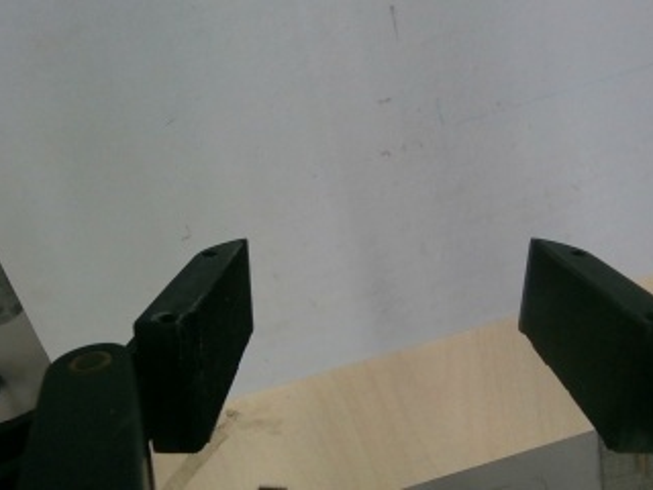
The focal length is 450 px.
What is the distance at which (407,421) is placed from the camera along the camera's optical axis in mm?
306

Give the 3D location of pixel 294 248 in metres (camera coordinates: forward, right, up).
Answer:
(0.250, -0.017, -0.002)

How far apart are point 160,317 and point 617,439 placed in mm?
77

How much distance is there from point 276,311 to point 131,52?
0.153 meters

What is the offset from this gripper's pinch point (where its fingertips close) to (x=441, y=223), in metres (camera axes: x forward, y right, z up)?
(0.139, 0.052, 0.019)

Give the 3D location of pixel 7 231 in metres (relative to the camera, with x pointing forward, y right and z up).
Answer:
(0.239, -0.167, 0.007)

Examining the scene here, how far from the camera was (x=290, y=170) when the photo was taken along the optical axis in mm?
239

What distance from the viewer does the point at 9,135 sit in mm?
227

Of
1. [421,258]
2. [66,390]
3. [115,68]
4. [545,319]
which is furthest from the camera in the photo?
[421,258]

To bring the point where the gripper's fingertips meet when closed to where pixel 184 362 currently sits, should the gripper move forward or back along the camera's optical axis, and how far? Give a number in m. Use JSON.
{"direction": "back", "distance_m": 0.042}

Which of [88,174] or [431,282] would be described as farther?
[431,282]

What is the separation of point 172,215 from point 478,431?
25.3cm

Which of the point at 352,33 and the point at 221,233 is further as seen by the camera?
the point at 221,233

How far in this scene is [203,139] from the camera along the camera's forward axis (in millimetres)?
232

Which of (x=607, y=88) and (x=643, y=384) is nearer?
(x=643, y=384)

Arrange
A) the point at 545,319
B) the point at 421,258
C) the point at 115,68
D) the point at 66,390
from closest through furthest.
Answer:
the point at 66,390 → the point at 545,319 → the point at 115,68 → the point at 421,258

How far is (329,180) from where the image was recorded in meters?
0.241

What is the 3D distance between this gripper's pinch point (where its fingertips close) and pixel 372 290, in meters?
0.149

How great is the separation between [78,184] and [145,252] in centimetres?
4.8

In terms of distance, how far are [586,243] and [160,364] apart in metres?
0.265

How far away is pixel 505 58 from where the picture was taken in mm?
229

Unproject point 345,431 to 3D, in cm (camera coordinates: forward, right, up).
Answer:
(30.4, 1.4, -12.8)

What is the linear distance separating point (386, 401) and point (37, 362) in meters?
0.912

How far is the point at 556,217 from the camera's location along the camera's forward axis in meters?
0.254

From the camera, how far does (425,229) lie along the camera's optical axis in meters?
0.251

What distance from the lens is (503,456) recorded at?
12.61 inches

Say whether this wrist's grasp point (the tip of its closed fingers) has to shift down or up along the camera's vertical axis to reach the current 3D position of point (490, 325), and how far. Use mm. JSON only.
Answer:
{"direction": "down", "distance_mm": 47}
